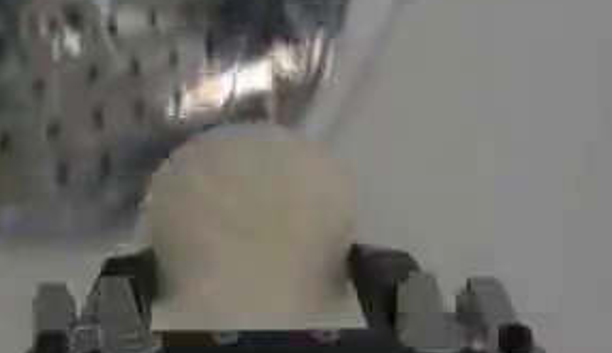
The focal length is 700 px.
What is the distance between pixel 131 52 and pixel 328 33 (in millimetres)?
102

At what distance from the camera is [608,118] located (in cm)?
46.8

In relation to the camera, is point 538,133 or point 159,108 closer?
point 159,108

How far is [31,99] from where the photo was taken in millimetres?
321

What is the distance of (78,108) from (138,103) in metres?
0.032

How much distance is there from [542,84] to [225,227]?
0.376m

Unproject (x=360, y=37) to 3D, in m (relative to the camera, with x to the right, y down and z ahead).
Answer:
(0.050, -0.132, 0.664)

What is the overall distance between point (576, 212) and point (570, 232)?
0.014 meters

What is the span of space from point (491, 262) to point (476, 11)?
25.3cm

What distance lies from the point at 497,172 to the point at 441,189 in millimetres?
43

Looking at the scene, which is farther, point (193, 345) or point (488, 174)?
point (488, 174)

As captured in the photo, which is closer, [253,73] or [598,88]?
[253,73]

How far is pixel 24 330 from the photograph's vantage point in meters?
0.470

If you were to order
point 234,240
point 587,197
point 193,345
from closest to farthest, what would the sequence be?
point 193,345
point 234,240
point 587,197

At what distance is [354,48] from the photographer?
0.659m

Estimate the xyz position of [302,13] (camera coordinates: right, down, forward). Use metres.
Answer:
(-0.002, -0.083, 0.352)

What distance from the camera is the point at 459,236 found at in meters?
0.491

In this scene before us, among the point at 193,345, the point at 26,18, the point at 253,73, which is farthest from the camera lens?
the point at 253,73

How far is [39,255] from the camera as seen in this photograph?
1.558ft

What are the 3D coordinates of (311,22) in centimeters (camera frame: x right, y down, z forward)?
(0.2, -7.7, 34.8)

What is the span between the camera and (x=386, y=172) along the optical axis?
57.4cm

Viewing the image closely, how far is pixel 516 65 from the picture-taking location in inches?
21.56

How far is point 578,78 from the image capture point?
50.1cm
